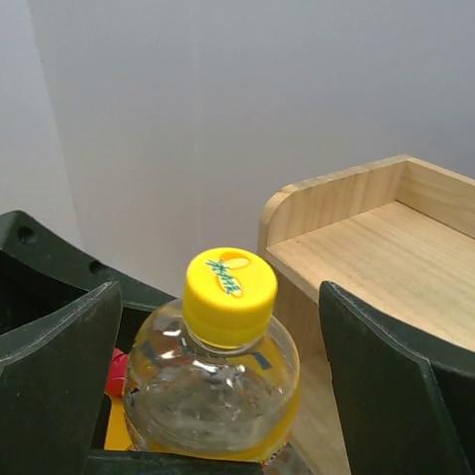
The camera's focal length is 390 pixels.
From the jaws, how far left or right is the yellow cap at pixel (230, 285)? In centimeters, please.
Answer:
Right by 0.4cm
